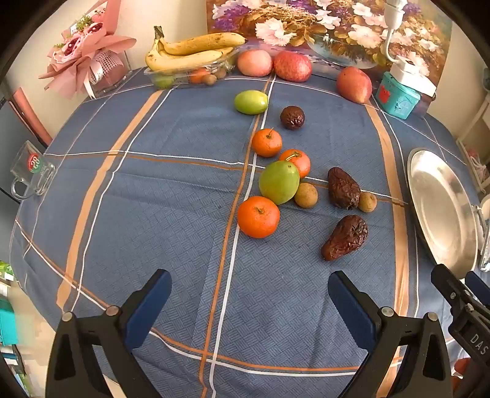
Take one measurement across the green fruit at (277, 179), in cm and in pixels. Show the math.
Physical size ~ 3.6 cm
Opposite edges: (263, 170), (296, 191)
Apparent size = sqrt((296 - 263)**2 + (191 - 170)**2) = 39 px
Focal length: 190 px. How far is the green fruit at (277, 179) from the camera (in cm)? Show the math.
Distance from the camera = focal length * physical size / apparent size = 190 * 3.6 / 39 = 17.5 cm
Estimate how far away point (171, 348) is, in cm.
13.6
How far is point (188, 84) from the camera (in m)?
0.292
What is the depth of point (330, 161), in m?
0.216
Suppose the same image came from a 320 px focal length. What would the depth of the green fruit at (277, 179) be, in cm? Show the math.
Distance from the camera = focal length * physical size / apparent size = 320 * 3.6 / 39 = 29.5 cm
